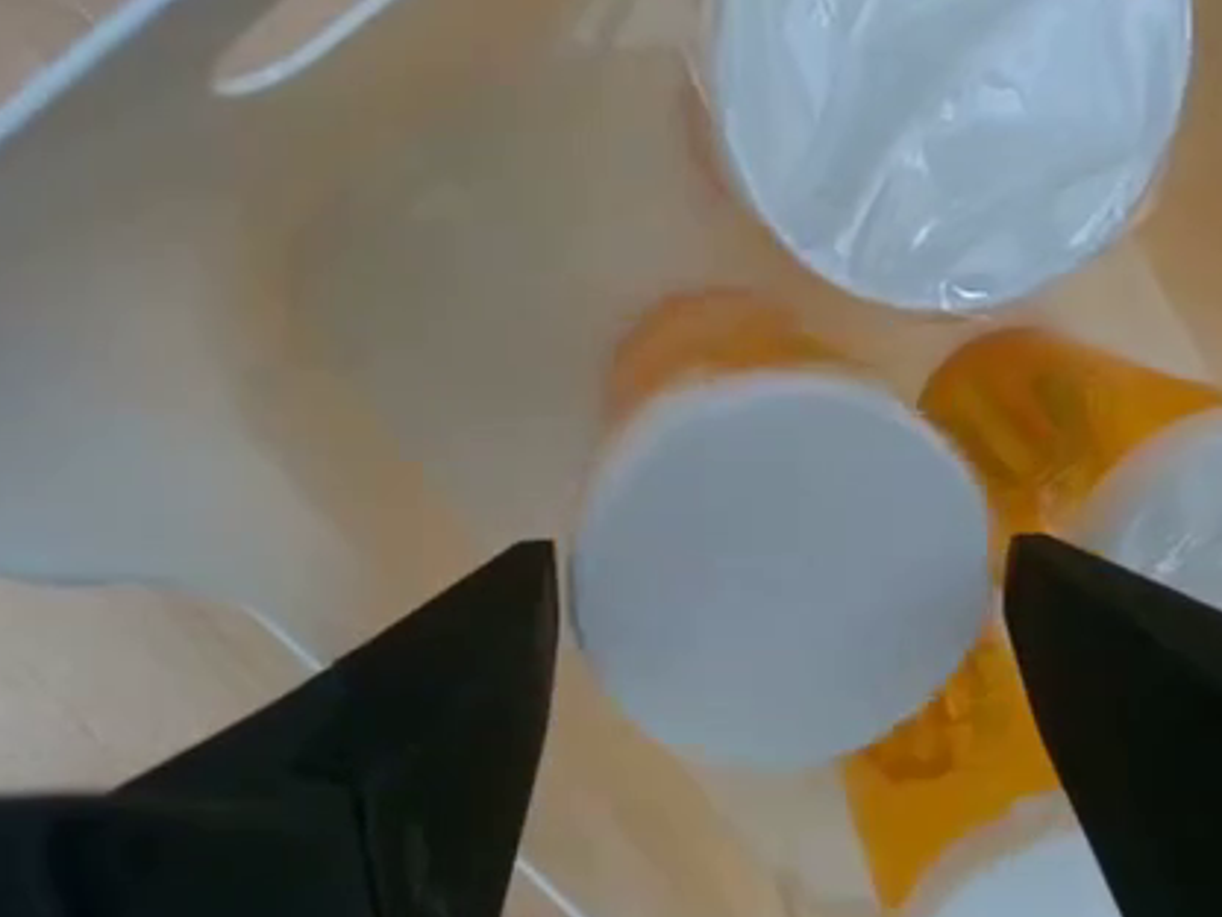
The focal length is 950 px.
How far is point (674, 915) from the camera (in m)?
0.20
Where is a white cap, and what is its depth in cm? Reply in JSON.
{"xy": [779, 548], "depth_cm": 9.6}
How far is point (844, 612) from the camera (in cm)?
9.9
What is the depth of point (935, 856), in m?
0.12
